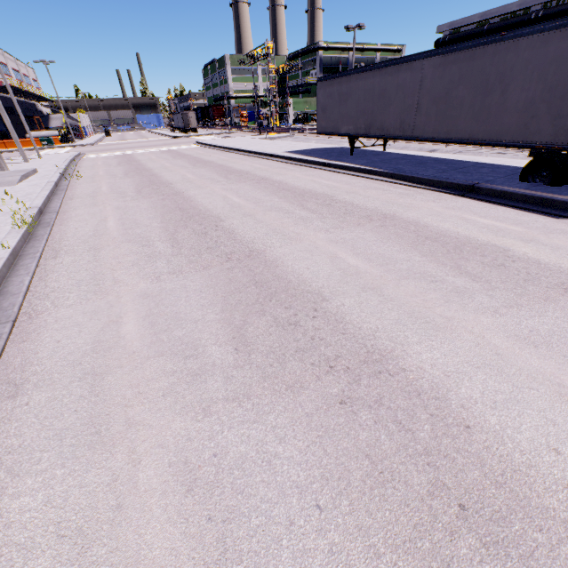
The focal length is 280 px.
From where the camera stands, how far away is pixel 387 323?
3.65m

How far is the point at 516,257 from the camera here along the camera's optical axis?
16.3 ft

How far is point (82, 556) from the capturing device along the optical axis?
1.83 meters

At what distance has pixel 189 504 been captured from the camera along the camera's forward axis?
2047 millimetres

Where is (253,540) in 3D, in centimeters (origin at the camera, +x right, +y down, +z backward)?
(-20, 167, -185)

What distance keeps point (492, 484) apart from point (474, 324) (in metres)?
1.97

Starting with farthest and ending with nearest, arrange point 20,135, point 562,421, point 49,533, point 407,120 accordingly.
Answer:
point 20,135
point 407,120
point 562,421
point 49,533

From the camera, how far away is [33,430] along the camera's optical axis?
8.61 feet

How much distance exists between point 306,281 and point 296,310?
0.82 meters

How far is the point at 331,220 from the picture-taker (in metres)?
7.23

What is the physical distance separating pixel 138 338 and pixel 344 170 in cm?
1166

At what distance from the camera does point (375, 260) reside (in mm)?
5159

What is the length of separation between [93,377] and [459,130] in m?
12.1

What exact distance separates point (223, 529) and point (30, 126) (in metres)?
79.0

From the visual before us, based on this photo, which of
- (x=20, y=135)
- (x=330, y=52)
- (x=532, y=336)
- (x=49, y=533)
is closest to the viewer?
(x=49, y=533)

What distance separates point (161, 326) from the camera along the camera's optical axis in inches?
152

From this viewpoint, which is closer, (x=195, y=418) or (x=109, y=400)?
(x=195, y=418)

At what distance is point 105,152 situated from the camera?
29.2m

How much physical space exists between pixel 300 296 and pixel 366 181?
817cm

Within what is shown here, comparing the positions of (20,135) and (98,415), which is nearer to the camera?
(98,415)

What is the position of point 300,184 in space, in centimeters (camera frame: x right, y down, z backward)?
(62, -386, -1102)

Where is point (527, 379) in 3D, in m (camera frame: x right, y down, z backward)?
(2.40, 0.94, -2.80)

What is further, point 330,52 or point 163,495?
point 330,52
